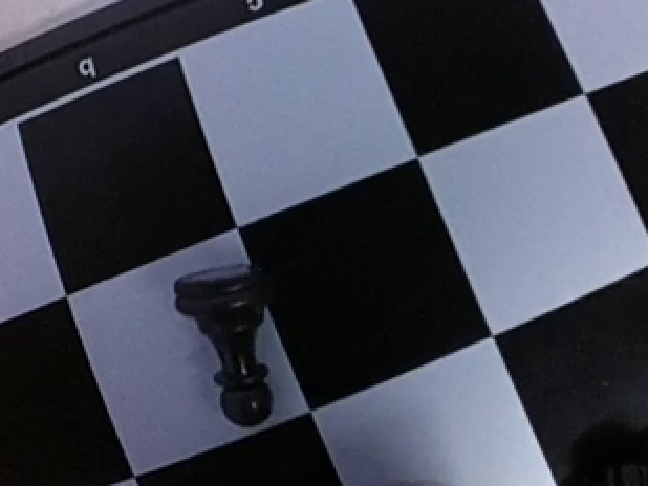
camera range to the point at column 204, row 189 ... 122 millimetres.
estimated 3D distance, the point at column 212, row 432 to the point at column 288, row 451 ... 12 millimetres.
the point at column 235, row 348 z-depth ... 114 millimetres.
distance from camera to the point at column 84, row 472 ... 117 millimetres.
